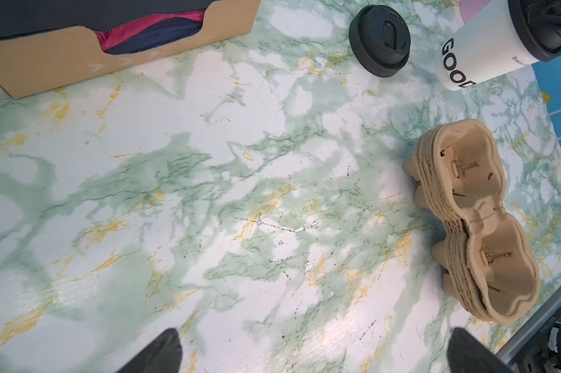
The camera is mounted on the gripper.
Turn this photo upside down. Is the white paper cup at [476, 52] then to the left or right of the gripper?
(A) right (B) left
B
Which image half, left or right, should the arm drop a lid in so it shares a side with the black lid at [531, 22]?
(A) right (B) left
A
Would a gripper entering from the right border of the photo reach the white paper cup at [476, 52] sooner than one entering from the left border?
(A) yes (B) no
A
